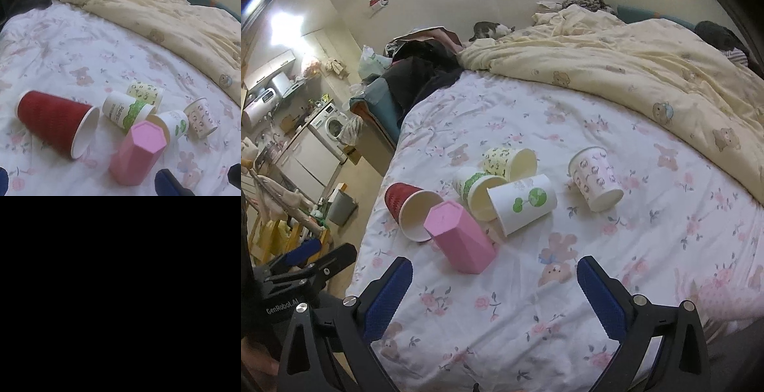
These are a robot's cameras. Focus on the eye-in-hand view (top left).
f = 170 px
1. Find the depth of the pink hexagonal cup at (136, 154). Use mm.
209
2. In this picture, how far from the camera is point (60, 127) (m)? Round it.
0.22
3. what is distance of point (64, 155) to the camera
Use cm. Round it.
25
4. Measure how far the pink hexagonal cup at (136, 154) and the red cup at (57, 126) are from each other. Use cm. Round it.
11
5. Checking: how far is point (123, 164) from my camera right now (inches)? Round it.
9
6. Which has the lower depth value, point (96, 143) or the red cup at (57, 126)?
red cup at (57, 126)
